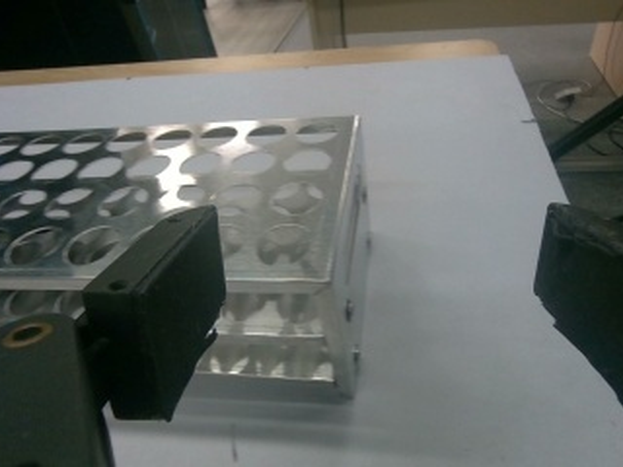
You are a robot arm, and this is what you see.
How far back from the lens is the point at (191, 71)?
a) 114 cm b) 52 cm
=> b
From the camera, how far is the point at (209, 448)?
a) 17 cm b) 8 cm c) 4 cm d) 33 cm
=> a
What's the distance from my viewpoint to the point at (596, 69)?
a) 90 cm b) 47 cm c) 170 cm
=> c
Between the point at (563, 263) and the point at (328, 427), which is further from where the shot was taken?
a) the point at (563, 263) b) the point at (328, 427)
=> b
